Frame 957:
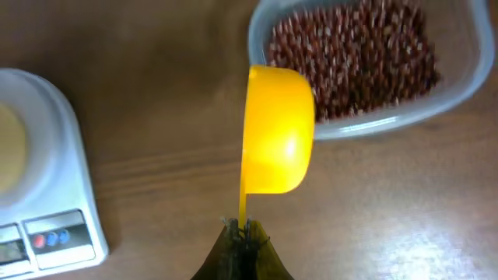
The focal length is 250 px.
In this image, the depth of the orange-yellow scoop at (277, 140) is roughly 97 millimetres.
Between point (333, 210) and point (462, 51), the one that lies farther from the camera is point (333, 210).
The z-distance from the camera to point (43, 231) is 259 millimetres.
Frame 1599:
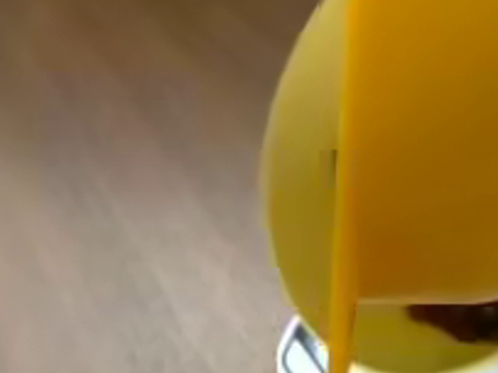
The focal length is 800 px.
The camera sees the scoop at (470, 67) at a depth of 98 millimetres.
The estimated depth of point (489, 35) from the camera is 99 millimetres.
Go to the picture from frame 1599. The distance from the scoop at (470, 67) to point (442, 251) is 24 millimetres.
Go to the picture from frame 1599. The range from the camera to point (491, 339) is 175 millimetres.
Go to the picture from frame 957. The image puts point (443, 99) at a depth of 175 millimetres.
